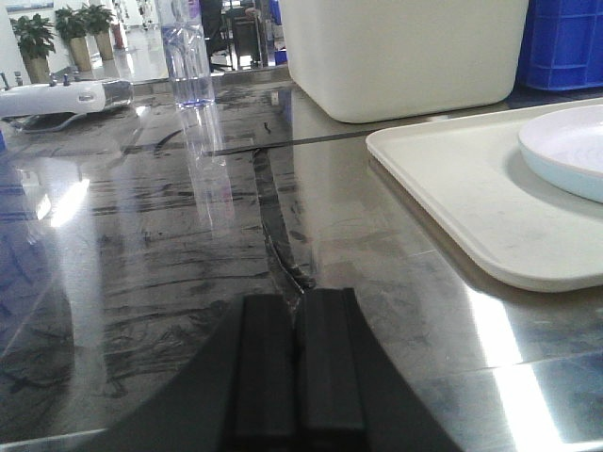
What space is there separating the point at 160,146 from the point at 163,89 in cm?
32.8

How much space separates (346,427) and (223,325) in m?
0.036

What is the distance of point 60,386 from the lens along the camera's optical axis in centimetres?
20.7

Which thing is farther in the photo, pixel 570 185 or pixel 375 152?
pixel 375 152

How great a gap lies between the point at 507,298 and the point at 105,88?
59.0 centimetres

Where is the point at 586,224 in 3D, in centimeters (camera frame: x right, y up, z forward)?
(17.8, -1.1, 28.5)

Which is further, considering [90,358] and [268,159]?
[268,159]

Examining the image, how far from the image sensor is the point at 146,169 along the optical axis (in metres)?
0.462

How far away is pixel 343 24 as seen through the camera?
1.558 feet

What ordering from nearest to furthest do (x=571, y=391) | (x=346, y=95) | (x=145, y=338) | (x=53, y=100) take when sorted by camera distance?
1. (x=571, y=391)
2. (x=145, y=338)
3. (x=346, y=95)
4. (x=53, y=100)

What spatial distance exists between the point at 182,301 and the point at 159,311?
0.013m

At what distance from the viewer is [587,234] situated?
0.902 feet

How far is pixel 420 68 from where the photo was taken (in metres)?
0.501

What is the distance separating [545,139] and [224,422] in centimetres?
39.5

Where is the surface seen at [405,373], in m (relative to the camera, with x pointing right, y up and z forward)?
(0.047, -0.070, 0.196)

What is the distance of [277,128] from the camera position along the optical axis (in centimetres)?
54.9

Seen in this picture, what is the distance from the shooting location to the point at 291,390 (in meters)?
0.080

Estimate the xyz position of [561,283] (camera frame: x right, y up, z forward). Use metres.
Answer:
(0.130, -0.038, 0.227)

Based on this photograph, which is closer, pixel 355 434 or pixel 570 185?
pixel 355 434

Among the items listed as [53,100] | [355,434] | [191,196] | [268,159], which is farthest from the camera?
[53,100]

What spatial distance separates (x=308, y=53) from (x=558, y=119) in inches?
11.65

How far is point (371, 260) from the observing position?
275 millimetres

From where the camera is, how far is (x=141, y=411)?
7.0cm
